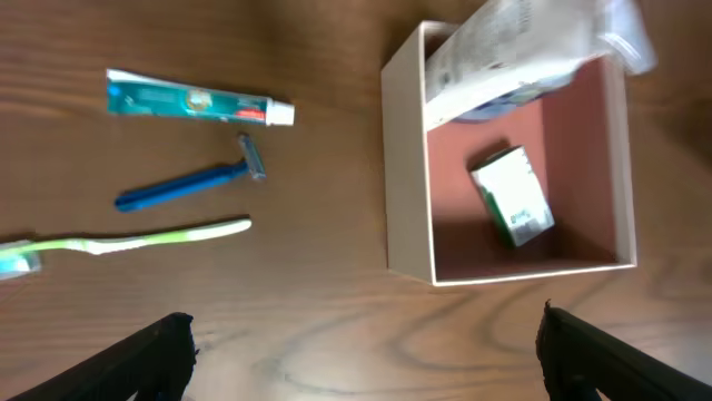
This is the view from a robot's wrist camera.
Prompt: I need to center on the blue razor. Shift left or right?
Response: Left

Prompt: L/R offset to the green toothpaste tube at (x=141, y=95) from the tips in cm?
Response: Left 17.1 cm

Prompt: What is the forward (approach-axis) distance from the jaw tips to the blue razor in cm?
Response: 18.5 cm

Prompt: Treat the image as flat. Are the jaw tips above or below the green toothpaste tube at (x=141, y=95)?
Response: Below

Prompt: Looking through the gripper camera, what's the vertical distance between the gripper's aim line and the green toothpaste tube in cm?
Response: Up 2.3 cm

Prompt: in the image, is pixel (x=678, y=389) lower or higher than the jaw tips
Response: Lower

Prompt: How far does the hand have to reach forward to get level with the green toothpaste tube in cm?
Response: 21.9 cm

